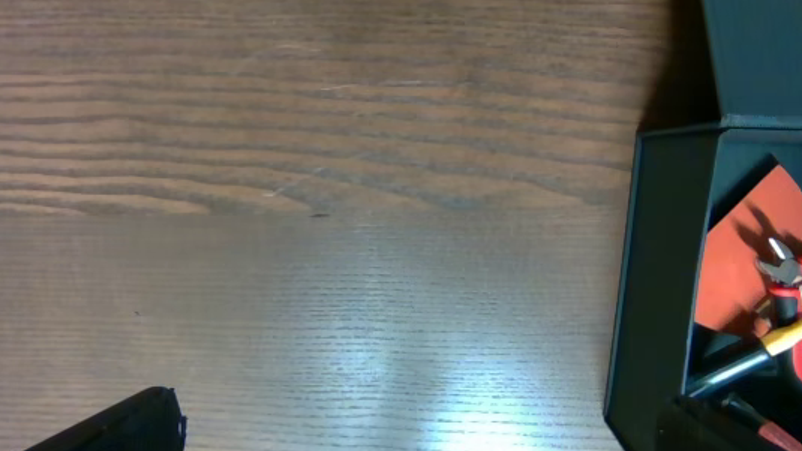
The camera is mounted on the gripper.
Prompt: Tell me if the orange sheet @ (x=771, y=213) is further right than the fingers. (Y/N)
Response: Y.

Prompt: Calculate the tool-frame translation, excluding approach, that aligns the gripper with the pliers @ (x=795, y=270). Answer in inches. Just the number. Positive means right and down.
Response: [7.8, 2.0]

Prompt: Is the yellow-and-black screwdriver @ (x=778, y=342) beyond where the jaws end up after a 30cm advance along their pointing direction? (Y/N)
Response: N.

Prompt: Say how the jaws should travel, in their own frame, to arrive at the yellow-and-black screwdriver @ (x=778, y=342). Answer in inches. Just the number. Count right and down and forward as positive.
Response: [7.6, 3.5, 5.5]

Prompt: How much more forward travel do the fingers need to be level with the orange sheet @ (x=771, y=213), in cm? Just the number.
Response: 18.2

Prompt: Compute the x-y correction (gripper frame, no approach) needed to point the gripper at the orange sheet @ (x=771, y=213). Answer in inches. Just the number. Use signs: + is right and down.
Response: [7.8, 1.2]

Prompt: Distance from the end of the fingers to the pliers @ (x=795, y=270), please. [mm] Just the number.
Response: 255

